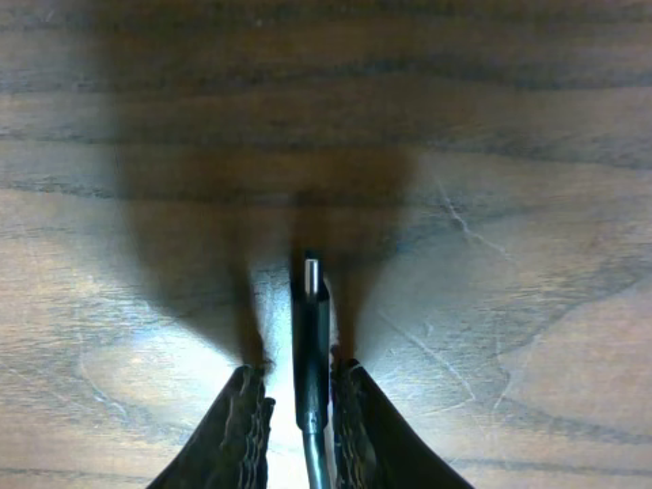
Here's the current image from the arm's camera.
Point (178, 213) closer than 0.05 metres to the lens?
no

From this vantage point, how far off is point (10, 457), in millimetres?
110 millimetres

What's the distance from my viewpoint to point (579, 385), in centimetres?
10.5 centimetres

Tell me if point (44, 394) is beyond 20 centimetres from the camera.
no

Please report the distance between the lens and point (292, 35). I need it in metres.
0.063 metres

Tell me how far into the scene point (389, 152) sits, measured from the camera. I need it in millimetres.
74 millimetres

